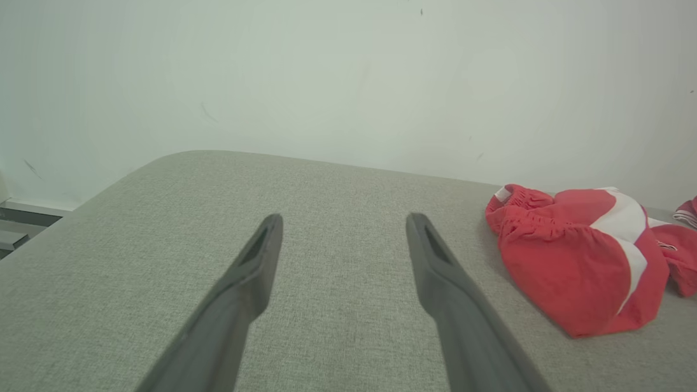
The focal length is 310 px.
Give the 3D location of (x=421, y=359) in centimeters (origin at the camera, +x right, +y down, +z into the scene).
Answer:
(5.1, 11.4, 20.8)

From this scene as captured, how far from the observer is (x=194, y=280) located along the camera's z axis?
244 millimetres

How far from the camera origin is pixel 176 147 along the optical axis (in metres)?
0.670

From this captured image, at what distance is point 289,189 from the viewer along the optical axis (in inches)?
15.45

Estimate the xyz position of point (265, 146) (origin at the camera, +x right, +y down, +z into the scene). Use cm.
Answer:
(-18.0, -10.6, 66.5)

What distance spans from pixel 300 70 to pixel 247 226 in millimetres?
398

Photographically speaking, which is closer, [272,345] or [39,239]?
[272,345]

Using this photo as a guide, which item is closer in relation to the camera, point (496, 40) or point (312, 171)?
point (312, 171)

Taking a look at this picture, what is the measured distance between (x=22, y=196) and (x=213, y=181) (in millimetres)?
746

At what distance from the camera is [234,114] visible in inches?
25.17

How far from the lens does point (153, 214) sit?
0.321 m

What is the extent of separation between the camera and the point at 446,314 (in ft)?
0.250

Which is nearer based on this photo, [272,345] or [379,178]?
[272,345]

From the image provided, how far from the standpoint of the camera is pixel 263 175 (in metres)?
0.425

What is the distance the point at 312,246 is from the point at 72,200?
0.797 m

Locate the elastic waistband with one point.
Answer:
[522,204]

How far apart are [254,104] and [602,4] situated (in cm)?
65.8

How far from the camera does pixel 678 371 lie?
0.721 ft
